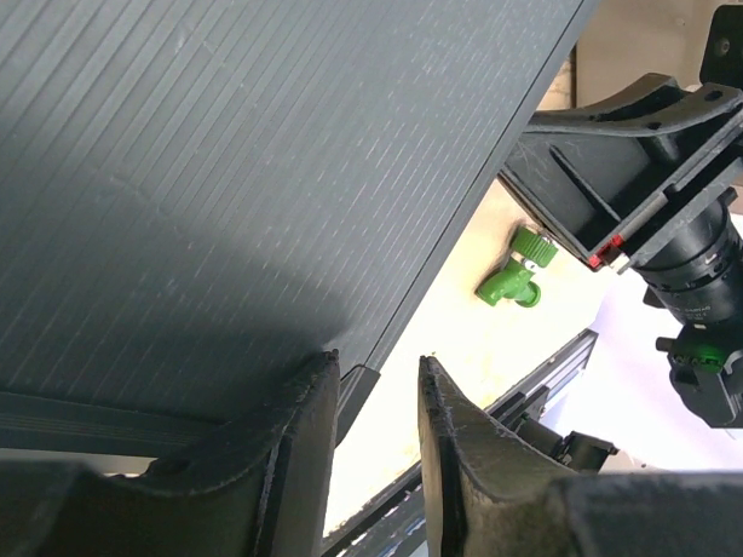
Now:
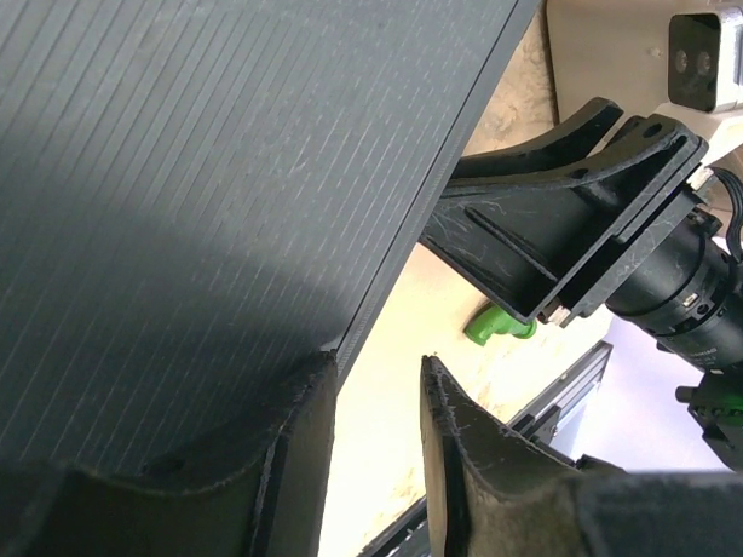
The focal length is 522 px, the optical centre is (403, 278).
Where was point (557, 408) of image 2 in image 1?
[545, 388]
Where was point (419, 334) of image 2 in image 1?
[437, 287]
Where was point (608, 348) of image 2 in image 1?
[593, 336]
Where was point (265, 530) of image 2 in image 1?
on the gripper
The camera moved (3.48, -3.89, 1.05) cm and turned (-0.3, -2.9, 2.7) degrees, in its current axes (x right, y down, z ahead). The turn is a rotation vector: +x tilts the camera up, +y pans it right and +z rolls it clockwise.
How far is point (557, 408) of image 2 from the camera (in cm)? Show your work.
Same point in image 1: (545, 388)
Lens distortion: small
With the camera's turn undone = (545, 388) rotated by (0.3, 2.9, -2.7) degrees = (579, 379)
Shift in y = 379 - 408 = -29 px
Pixels from centre = 379 - 278 = 101 px
Depth = (focal length · move down - pixels from centre · move ahead) / shift = (522 · (-3.89) - 101 · 1.05) / (-29) = (-2030.58 - 106.05) / (-29) = -2136.63 / (-29) = 73.7 cm
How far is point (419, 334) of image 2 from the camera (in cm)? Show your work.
Same point in image 1: (437, 287)
Lens distortion: small
With the camera's turn undone = (437, 287) rotated by (0.3, 2.9, -2.7) degrees = (464, 282)
Shift in y = 282 - 334 = -52 px
Pixels from centre = 282 - 278 = 4 px
Depth = (focal length · move down - pixels from centre · move ahead) / shift = (522 · (-3.89) - 4 · 1.05) / (-52) = (-2030.58 - 4.2) / (-52) = -2034.78 / (-52) = 39.1 cm
